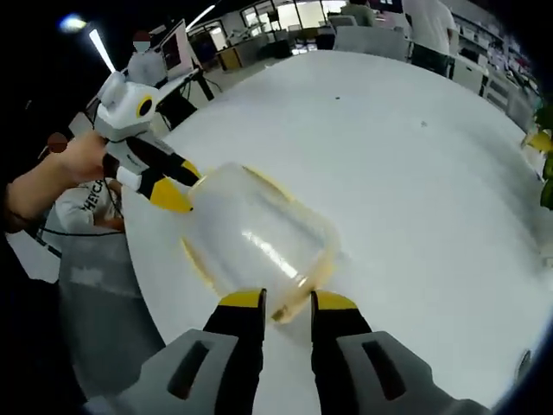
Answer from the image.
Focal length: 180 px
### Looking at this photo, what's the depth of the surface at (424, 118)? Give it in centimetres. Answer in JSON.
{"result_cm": 27.6}

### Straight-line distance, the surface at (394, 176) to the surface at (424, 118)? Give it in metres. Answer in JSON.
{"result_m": 0.222}

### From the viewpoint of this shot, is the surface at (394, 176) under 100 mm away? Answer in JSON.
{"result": false}

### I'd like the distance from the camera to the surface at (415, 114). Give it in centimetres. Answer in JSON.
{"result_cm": 28.7}

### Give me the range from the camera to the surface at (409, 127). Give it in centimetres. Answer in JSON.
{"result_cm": 27.0}

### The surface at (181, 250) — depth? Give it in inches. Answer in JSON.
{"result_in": 10.1}

